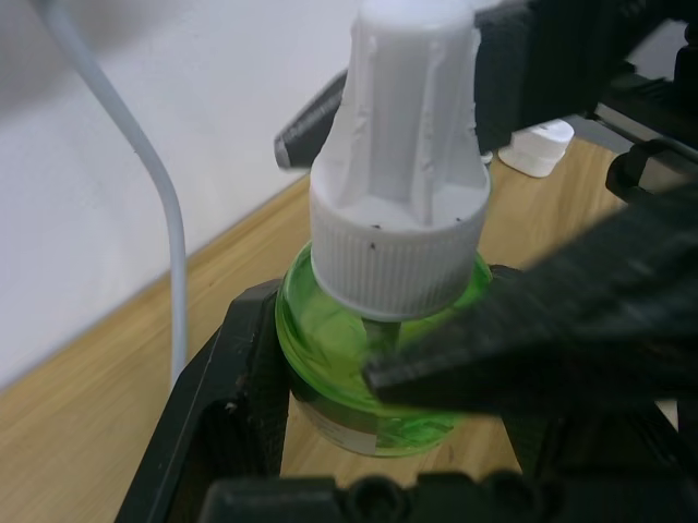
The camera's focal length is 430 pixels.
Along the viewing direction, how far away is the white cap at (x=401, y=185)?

Somewhere near 5.7 cm.

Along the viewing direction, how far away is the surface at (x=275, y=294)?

Somewhere near 8.1 cm.

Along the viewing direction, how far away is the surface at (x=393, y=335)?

Somewhere near 6.7 cm.

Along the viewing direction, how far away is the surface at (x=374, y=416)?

Somewhere near 7.3 cm.

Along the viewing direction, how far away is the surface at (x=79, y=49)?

Somewhere near 14.3 cm.

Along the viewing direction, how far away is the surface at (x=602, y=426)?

Somewhere near 6.7 cm.

